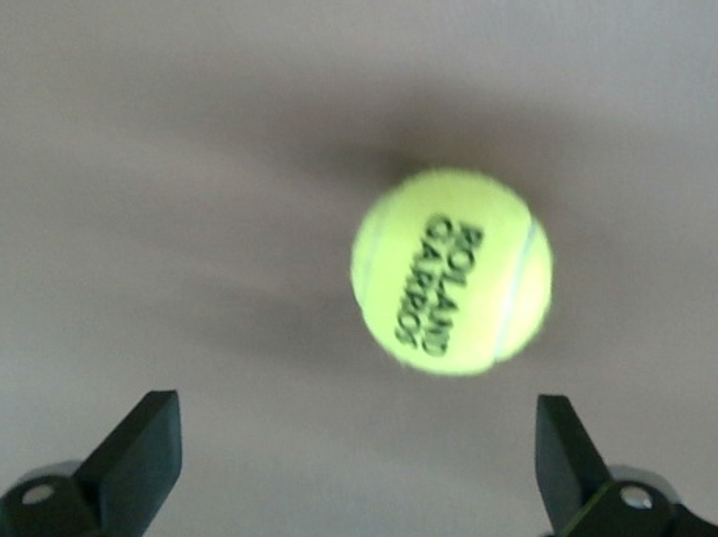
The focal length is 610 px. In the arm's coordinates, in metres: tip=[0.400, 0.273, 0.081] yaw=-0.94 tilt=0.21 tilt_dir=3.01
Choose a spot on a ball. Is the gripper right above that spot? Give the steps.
Ball: pixel (452, 271)
Where the gripper would land: (385, 341)
Gap right in the image ≈ 0.022 m
Gap up in the image ≈ 0.026 m
Image right, in the arm's axes = (cos(yaw), sin(yaw)) = (cos(-0.94), sin(-0.94)) = (0.590, -0.808)
Image up, in the arm's axes = (-sin(yaw), cos(yaw)) = (0.808, 0.590)
Move = gap right · image right + gap up · image up = 0.022 · (0.590, -0.808) + 0.026 · (0.808, 0.590) = (0.034, -0.002) m
Goal = tip + move = (0.400, 0.273) + (0.034, -0.002) = (0.434, 0.271) m
Distance to move = √(0.034² + (-0.002)²) = 0.034 m
Lined up (within 0.02 m)? 0.034 ≥ 0.02, so no
